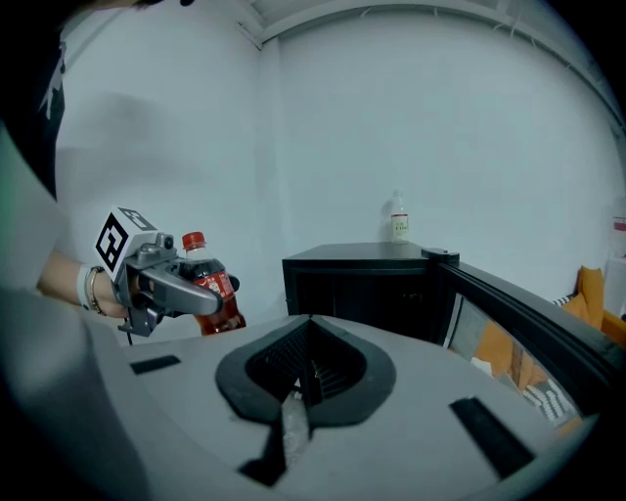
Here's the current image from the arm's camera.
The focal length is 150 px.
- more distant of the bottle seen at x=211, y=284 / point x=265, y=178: point x=265, y=178
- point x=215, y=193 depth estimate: 52.2 centimeters
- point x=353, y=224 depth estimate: 62.6 centimeters
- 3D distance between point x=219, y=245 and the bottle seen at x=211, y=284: 48.9 centimeters
